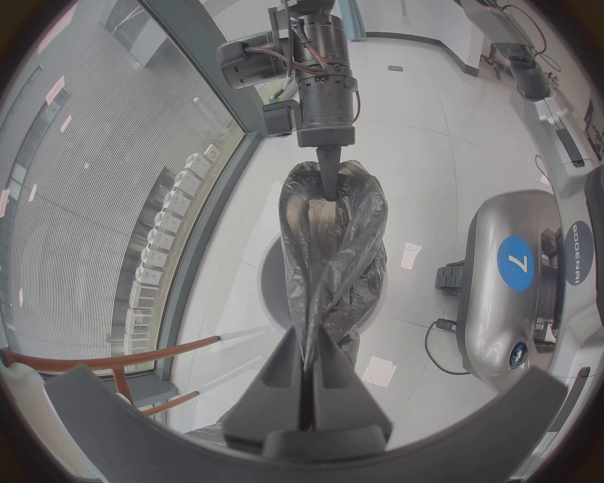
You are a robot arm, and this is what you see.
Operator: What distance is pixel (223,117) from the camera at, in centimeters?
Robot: 62.3 cm
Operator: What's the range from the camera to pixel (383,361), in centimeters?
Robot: 36.2 cm
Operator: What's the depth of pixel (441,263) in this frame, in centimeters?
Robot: 38.8 cm
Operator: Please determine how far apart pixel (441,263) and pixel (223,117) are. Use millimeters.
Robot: 1059 mm
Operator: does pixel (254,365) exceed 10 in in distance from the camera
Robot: yes
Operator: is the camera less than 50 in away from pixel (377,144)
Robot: yes
